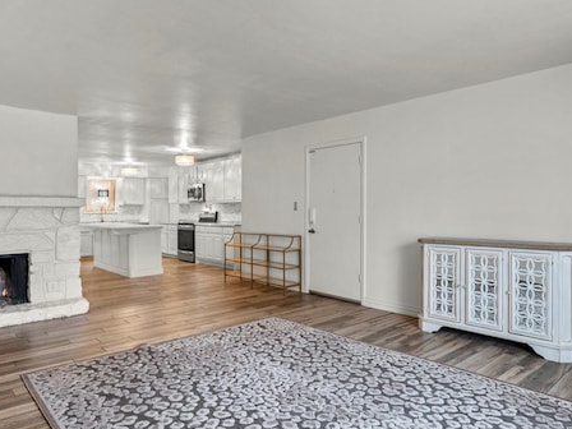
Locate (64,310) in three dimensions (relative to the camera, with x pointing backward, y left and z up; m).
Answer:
(-4.81, 2.54, -1.11)

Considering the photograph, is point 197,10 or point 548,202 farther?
point 548,202

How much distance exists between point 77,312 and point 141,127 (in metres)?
2.59

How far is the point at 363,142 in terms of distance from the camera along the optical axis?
16.7 feet

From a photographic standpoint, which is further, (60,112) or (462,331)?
(60,112)

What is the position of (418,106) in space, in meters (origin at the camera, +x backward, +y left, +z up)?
(-4.56, -1.45, 1.18)

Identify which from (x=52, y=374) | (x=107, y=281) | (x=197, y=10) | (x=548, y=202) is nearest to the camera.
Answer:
(x=197, y=10)

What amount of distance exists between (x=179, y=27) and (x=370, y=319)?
337cm

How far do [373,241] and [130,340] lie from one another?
2.88 metres

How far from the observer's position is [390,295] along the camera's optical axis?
487cm

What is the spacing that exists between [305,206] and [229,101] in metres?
1.95

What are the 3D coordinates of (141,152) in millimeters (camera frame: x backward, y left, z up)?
(-8206, 2823, 1205)

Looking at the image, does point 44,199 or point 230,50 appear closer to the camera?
point 230,50

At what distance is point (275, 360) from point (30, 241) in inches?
130

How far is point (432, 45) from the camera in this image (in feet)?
10.1

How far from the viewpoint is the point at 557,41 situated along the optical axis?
302 centimetres

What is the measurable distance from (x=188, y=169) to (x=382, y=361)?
794cm

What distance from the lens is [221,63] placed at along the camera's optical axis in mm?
3415

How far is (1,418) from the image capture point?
2.45m

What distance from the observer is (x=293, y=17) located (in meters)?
2.61

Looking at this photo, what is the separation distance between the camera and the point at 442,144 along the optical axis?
14.3ft

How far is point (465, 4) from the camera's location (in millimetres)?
2461

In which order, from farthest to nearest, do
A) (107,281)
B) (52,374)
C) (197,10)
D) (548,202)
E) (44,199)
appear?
(107,281) → (44,199) → (548,202) → (52,374) → (197,10)
